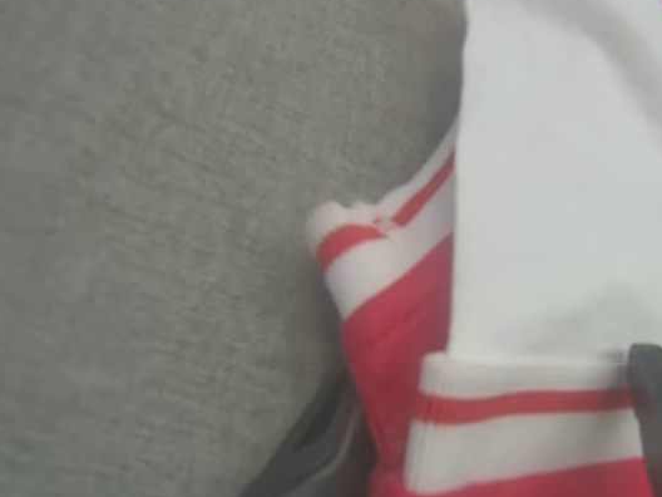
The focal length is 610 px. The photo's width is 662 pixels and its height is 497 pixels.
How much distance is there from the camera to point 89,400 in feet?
0.27

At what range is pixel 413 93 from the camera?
0.439 feet

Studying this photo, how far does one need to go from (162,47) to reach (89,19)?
10 mm

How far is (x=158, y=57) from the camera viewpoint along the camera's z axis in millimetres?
112

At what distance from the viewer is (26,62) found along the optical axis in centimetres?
10.3

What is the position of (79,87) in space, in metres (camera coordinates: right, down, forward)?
(-0.035, -0.023, 0.104)

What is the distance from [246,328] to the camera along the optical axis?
94 millimetres

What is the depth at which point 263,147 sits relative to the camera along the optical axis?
111 millimetres

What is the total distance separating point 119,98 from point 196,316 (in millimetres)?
36

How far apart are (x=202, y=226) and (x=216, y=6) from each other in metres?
0.04

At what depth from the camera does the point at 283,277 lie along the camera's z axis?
10.0 centimetres

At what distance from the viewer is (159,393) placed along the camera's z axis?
85 mm

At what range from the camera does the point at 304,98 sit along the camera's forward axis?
0.394 feet

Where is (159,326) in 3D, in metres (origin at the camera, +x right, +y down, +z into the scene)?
(-0.022, 0.011, 0.090)

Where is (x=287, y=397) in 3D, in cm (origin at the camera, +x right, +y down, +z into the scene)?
(-0.6, 2.1, 9.1)

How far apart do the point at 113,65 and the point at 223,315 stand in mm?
43

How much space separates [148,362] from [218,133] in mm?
40
